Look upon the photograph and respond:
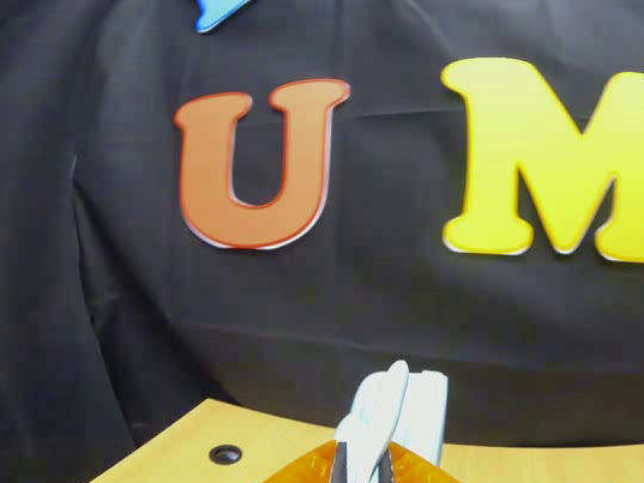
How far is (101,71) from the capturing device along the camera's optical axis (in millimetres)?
584

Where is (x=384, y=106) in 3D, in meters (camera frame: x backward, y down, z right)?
(-0.467, -0.204, 0.076)

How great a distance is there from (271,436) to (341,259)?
0.333 meters

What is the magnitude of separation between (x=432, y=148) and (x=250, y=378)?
1.581 ft

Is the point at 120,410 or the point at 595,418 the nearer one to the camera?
the point at 595,418

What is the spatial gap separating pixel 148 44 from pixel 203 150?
0.302 metres

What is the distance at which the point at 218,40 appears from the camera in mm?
557

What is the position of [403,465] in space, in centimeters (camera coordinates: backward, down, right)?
(-10.7, 8.7, 2.6)

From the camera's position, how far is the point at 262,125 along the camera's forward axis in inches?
21.19

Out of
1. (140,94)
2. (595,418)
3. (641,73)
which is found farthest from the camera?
(140,94)

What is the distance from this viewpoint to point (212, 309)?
58.7 centimetres

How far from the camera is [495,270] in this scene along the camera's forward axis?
0.421 m

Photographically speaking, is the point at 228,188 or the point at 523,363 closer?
the point at 523,363

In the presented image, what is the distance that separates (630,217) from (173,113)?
70.2cm

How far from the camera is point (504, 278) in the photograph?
0.418 meters

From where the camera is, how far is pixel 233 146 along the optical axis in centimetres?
55.7

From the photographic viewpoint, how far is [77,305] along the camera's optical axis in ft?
1.979

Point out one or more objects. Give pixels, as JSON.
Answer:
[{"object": "suitcase lid", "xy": [428, 417]}]
